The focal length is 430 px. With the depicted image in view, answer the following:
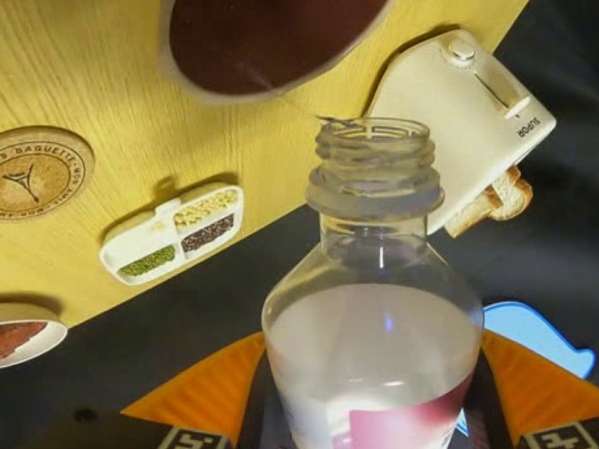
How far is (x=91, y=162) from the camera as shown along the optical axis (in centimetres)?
25.7

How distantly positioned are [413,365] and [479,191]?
1.081 feet

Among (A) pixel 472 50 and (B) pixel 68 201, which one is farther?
(A) pixel 472 50

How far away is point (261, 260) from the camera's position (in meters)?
0.68

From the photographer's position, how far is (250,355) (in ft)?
0.43

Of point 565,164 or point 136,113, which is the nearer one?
point 136,113

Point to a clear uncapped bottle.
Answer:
(373, 316)

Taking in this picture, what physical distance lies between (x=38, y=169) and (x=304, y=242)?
1.640ft

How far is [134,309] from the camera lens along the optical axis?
2.090 ft

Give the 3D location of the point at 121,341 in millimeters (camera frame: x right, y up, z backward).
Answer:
(-287, -222, -619)

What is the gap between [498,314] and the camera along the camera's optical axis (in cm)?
67.4

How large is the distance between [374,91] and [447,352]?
0.41 meters

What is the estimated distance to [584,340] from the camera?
2.186 feet

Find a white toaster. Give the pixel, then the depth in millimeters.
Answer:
(466, 115), 344 millimeters

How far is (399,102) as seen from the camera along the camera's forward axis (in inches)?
15.26

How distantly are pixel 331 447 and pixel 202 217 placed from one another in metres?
0.30

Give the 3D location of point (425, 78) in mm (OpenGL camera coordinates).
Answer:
(114, 153, -359)

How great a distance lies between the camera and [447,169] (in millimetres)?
381

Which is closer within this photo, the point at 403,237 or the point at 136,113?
the point at 403,237

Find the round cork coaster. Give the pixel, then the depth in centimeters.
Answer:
(25, 173), 21.5 centimeters
